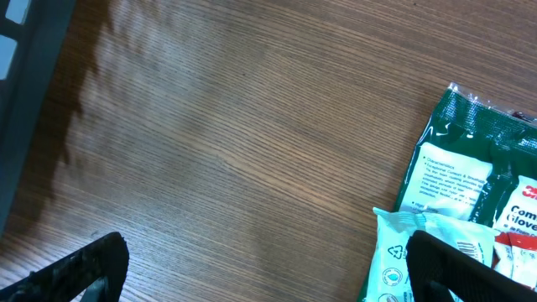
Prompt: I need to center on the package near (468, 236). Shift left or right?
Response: Right.

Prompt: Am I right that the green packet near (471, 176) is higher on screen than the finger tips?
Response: Yes.

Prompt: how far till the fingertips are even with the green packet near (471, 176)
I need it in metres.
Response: About 0.10 metres.

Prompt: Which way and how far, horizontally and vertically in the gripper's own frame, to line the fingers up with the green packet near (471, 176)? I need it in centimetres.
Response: 15 centimetres right and 3 centimetres down.

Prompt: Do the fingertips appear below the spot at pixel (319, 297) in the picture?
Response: No.

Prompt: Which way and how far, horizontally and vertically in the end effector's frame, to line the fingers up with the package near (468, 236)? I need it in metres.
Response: 0.14 metres right and 0.06 metres down.

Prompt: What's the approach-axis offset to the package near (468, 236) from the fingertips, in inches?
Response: About 3 inches.

